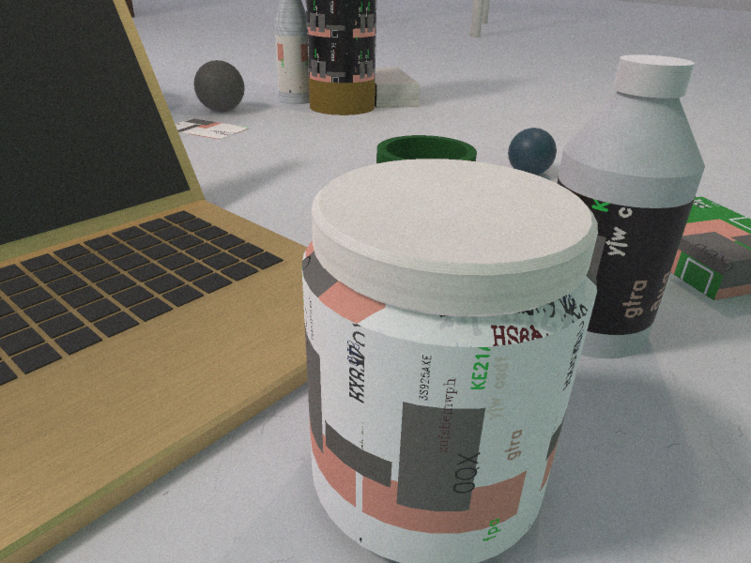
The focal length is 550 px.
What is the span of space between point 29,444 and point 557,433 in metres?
0.194

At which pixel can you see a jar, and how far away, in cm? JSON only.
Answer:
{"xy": [442, 351], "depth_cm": 13.5}

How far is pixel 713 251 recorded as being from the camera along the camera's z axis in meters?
0.337

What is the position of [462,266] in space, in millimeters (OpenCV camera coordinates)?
(20, -4, 129)

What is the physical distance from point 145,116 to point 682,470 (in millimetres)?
394

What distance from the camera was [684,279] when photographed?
35.6 centimetres

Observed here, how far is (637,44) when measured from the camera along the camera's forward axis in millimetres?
1428

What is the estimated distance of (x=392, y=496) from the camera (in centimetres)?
16.6

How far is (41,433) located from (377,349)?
0.514 ft

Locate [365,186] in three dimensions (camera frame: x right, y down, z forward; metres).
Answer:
(-0.003, -0.029, 0.171)

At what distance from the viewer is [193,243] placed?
1.182ft

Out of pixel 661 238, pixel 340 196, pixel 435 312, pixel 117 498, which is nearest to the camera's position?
pixel 435 312

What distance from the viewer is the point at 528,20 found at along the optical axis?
1966mm

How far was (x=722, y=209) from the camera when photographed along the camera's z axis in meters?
0.395

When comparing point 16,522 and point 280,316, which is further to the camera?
point 280,316

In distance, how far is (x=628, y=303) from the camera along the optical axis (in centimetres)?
26.9

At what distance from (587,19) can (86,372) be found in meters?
2.262

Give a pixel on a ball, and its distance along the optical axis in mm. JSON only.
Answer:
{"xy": [219, 85], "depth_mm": 675}

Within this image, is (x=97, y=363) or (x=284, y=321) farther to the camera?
(x=284, y=321)
